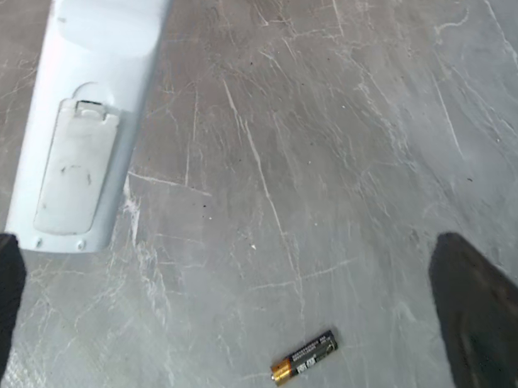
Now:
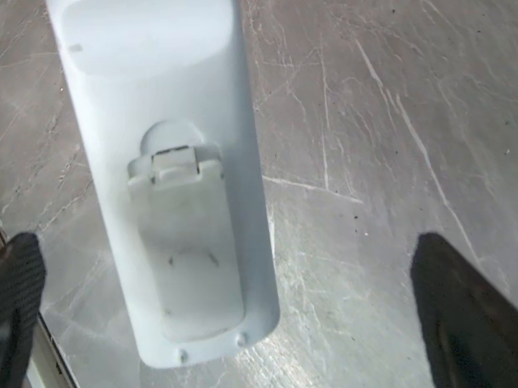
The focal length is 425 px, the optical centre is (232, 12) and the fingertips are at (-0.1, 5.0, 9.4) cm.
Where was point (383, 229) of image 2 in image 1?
[223, 214]
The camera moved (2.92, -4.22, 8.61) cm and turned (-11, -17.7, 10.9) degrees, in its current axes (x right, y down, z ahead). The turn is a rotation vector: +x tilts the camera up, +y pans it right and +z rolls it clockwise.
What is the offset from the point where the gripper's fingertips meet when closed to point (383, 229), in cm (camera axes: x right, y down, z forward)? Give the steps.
Match in image 1: (223, 214)
Lens distortion: small
Corrected for the turn = (223, 214) rotated by (11, 17.7, -10.9) degrees = (384, 115)
Parallax in y = 115 - 229 = -114 px
Pixels from centre = 115 - 12 = 103 px
Depth = (focal length × move down - pixels from centre × move ahead) / parallax = (425 × (-4.22) - 103 × 8.61) / (-114) = (-1793.5 - 886.83) / (-114) = -2680.33 / (-114) = 23.5 cm
Right of the camera ≈ 8.4 cm
Down from the camera ≈ 11.3 cm
From the fingertips = (right, down, depth) - fingertips = (8.4, 11.3, 23.5) - (-0.1, 5.0, 9.4) = (8.5, 6.3, 14.1) cm
If I closed now, would that point be between the fingertips? no
